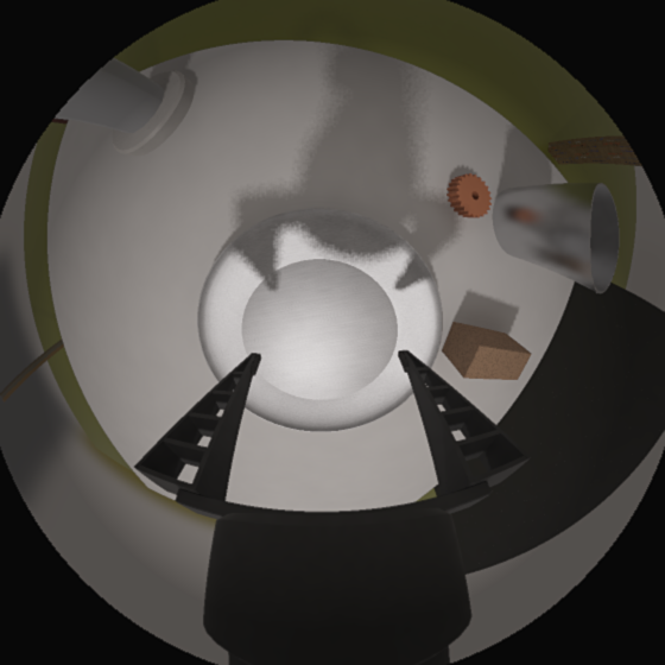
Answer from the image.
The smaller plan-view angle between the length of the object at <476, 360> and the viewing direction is 76 degrees.
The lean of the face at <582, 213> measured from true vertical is 2 degrees.
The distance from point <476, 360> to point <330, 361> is 12.4 cm.
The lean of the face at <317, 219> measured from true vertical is 63 degrees.
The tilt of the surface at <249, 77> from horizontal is 0 degrees.
